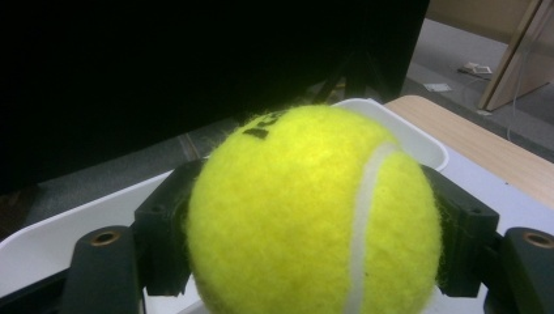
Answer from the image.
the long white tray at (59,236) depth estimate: 17.3 centimetres.
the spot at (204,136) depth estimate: 140.2 centimetres.
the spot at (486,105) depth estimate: 144.1 centimetres.
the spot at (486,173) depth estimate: 30.4 centimetres.
